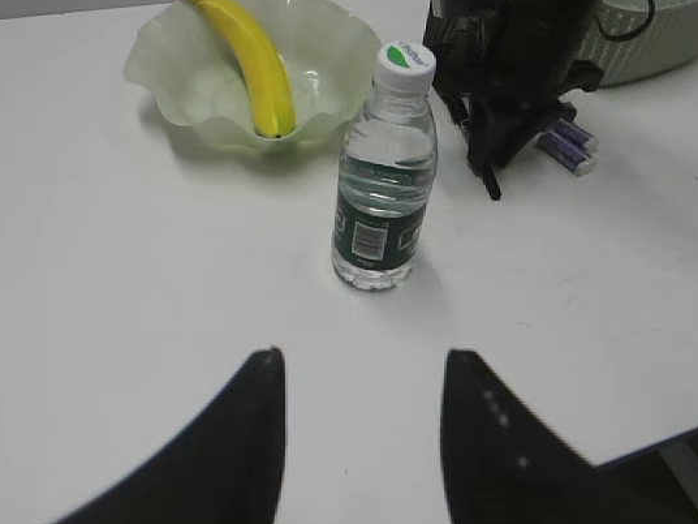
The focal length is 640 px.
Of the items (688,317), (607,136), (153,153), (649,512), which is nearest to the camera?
(649,512)

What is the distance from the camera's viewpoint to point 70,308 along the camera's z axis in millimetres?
412

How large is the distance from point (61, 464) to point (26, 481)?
0.058ft

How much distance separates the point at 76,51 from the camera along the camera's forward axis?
1.947ft

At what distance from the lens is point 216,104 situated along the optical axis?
0.558 metres

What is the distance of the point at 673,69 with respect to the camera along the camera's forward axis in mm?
653

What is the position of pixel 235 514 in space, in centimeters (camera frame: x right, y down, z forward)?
(-1.4, 3.1, 8.1)

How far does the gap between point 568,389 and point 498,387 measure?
1.077 ft

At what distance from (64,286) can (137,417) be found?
111 mm

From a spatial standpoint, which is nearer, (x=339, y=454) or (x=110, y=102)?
(x=339, y=454)

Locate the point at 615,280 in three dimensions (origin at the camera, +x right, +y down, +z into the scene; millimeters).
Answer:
(192, 13, 465)

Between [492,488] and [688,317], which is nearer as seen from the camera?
[492,488]

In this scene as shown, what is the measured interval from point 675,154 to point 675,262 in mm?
134

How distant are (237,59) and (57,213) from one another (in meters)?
0.208

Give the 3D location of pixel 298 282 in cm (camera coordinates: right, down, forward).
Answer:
(-3.4, 1.4, 44.0)

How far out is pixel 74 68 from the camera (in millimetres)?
575

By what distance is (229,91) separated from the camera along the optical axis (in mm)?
570

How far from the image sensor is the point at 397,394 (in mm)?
392

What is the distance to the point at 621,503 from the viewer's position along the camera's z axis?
0.239ft

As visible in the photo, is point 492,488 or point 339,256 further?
point 339,256

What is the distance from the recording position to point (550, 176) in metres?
0.533

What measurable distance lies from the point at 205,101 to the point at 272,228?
165 mm

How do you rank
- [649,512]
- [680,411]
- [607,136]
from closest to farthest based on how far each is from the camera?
[649,512], [680,411], [607,136]
